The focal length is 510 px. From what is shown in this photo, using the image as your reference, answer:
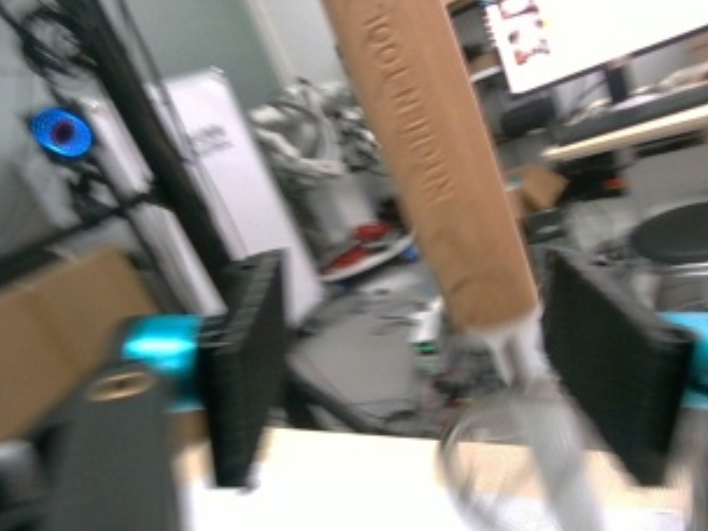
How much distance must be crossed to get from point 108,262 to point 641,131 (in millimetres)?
1804

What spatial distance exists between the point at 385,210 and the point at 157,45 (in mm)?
1585

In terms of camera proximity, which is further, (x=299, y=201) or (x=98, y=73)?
(x=299, y=201)

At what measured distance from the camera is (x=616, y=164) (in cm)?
222.0

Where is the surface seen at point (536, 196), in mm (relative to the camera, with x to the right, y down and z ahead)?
(823, -309, 2256)

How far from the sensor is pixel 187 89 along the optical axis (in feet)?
7.049

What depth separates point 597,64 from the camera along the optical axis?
136.5 cm

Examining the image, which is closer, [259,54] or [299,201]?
[299,201]

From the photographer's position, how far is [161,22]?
2.888 metres

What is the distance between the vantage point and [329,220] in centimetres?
278.6

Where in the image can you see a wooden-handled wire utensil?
[432,138]

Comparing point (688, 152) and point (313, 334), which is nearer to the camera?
point (688, 152)

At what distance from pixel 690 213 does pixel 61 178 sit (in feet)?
4.844

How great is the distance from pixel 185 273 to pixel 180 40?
6.643ft

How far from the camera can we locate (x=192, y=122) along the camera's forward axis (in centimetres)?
213.3

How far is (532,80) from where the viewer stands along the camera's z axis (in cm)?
146.4

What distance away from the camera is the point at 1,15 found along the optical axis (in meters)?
1.225

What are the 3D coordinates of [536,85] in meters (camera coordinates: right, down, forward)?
(0.534, -0.527, 1.463)
